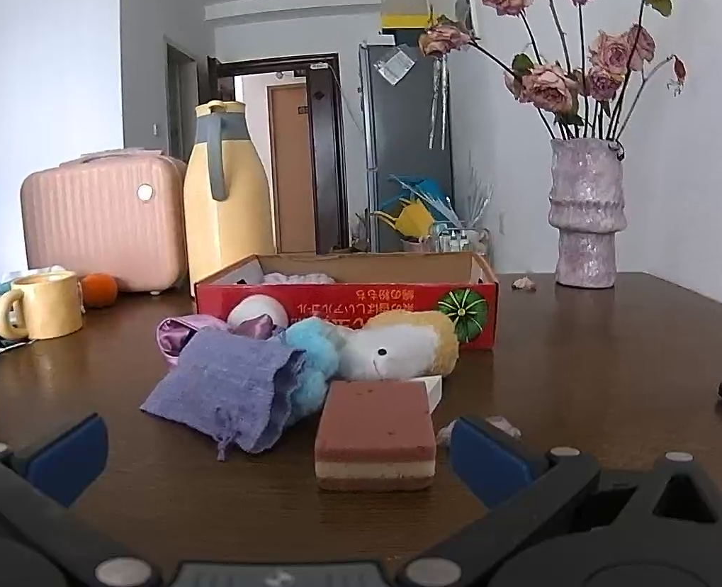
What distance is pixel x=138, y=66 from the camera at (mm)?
3001 mm.
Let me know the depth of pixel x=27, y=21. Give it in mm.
2606 mm.
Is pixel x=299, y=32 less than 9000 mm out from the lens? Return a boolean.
True
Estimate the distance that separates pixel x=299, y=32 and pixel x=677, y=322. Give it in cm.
495.1 cm.
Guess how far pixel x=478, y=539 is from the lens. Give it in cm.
6.8 cm.
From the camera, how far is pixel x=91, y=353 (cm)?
55.6 cm.
